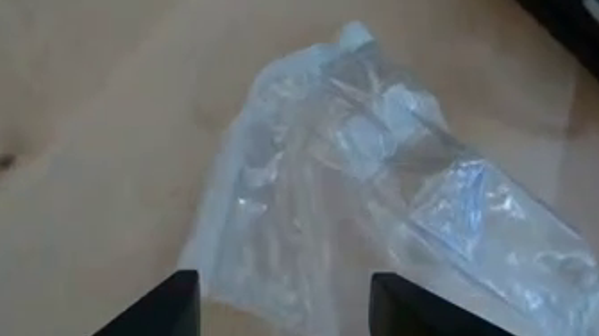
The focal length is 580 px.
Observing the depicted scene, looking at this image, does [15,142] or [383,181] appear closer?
[15,142]

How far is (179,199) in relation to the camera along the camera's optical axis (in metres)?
0.169

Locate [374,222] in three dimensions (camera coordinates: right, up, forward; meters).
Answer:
(0.025, -0.019, 0.207)

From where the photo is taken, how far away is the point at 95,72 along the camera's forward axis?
0.559 ft

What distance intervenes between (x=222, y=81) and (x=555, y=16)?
213 mm

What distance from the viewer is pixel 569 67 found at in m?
0.329

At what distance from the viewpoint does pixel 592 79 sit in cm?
33.7

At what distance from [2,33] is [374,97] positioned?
5.37 inches

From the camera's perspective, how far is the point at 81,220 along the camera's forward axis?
0.149 metres

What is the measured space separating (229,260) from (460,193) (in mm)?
108

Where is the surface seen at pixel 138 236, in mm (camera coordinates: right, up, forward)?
(-45, -19, 157)

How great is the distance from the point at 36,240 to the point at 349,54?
0.143m

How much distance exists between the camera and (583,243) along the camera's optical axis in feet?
0.886

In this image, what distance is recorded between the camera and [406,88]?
0.247 metres

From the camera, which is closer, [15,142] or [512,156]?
[15,142]

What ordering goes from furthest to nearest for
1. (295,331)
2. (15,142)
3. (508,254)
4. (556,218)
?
(556,218) > (508,254) > (295,331) > (15,142)

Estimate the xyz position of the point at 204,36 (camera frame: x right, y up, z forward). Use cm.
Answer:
(-3.3, 4.5, 20.0)

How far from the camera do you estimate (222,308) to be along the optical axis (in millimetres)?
162

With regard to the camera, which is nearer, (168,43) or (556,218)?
(168,43)

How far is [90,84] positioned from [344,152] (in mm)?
91

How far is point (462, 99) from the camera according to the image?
0.265 m

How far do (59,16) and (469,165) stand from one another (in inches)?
6.60

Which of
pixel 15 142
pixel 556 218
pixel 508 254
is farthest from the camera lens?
pixel 556 218
